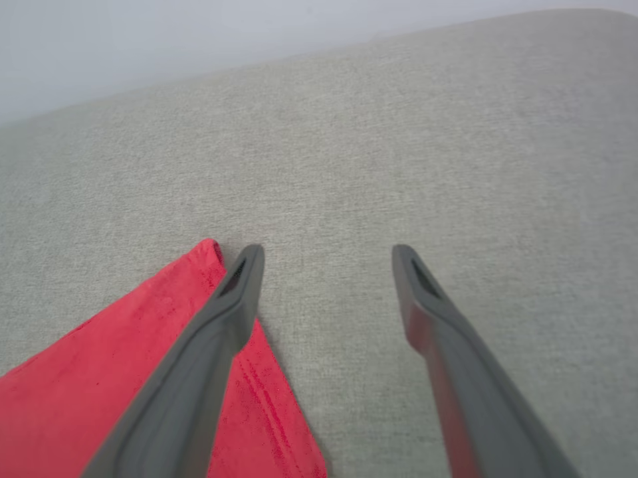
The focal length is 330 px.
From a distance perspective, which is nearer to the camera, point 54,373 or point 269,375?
point 269,375

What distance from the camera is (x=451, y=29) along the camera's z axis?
11.82 inches

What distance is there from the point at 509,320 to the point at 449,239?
54 mm

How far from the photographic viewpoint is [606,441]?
140 millimetres

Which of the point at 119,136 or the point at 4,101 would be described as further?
the point at 4,101

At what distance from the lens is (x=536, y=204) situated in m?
0.194

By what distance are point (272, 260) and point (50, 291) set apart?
17.1 cm

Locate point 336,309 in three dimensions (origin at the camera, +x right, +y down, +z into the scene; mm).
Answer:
(10, 40, 188)

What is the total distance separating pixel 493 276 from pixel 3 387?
0.316 metres

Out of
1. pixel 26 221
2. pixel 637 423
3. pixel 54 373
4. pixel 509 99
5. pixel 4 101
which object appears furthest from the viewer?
pixel 4 101

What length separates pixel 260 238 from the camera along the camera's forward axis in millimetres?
220

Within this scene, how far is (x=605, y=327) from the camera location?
15.9 centimetres

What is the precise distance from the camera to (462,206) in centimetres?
20.2

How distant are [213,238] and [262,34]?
1.220 feet

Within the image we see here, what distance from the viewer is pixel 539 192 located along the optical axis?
0.648 feet

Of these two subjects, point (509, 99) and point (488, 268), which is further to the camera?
point (509, 99)

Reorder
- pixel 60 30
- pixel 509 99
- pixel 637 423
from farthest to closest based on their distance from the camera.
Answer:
pixel 60 30 → pixel 509 99 → pixel 637 423

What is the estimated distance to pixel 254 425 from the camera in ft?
0.553

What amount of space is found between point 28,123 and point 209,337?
19.32 inches

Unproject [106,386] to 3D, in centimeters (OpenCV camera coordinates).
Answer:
(-12.7, 8.8, 19.4)

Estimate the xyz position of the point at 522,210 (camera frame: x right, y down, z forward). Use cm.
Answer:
(12.3, -1.8, 19.4)

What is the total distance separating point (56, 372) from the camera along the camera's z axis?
0.671 feet

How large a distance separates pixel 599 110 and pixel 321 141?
7.83 inches
